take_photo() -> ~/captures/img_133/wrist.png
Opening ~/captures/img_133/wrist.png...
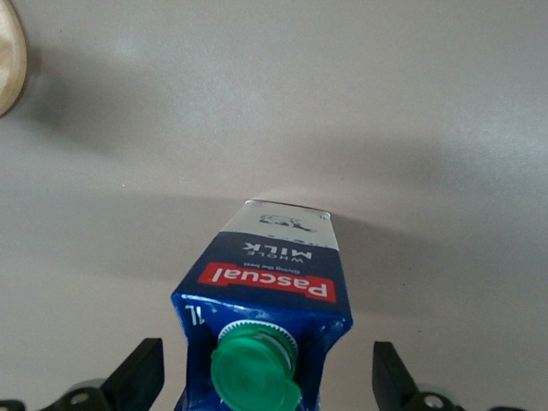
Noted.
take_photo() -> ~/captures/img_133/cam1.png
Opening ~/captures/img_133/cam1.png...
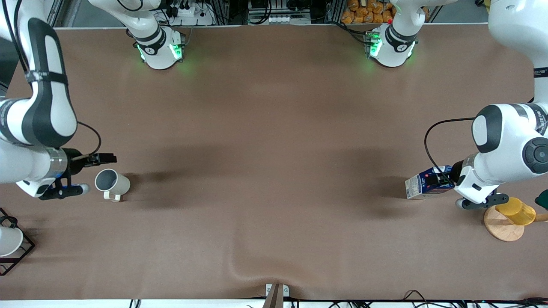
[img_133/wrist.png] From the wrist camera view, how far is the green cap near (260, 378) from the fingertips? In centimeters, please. 4.2
